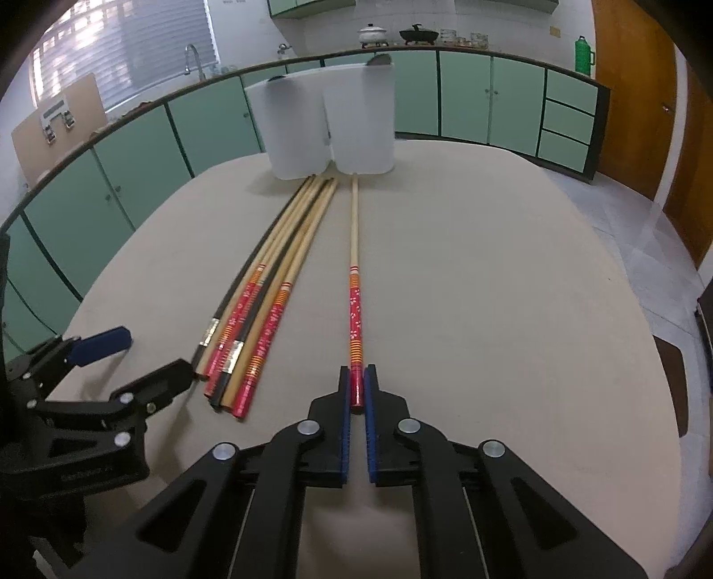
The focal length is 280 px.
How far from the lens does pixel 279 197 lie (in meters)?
0.265

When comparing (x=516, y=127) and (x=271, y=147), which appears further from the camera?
(x=516, y=127)

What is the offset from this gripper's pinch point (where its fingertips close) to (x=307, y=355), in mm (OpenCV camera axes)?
(-27, -9, 11)

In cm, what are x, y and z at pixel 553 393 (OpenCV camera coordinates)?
(9.8, 4.5, 10.5)

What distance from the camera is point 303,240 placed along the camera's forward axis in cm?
20.0

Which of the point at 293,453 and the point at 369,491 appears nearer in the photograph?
the point at 293,453

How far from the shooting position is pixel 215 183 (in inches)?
13.47

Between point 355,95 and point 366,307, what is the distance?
19.7 centimetres

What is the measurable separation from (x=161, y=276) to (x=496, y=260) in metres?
0.282

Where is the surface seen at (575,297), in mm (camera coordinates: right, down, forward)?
(146, -4, 139)

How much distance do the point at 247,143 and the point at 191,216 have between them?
4.748 feet

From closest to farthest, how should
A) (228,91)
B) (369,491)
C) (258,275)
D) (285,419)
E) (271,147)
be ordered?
1. (369,491)
2. (285,419)
3. (258,275)
4. (271,147)
5. (228,91)

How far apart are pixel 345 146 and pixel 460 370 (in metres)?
0.239

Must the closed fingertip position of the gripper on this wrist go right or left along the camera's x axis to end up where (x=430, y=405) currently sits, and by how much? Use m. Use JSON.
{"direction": "right", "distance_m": 0.032}

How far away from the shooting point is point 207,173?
39.3 cm

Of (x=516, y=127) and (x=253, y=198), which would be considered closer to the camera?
(x=253, y=198)

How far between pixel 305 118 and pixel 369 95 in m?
0.069

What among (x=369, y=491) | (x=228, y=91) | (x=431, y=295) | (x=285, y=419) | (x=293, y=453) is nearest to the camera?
(x=293, y=453)

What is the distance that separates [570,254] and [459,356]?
139 millimetres

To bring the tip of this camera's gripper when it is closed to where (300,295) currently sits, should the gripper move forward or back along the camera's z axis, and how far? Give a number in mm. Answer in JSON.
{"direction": "forward", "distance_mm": 40}

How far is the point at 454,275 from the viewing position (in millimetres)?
164

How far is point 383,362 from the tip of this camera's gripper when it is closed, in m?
0.015

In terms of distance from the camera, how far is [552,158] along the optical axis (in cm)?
131.9

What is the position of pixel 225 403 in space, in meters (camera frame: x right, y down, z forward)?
(-0.067, 0.051, 0.122)

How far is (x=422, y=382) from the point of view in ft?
0.402

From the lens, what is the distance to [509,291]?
150mm

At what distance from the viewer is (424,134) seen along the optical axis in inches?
68.32
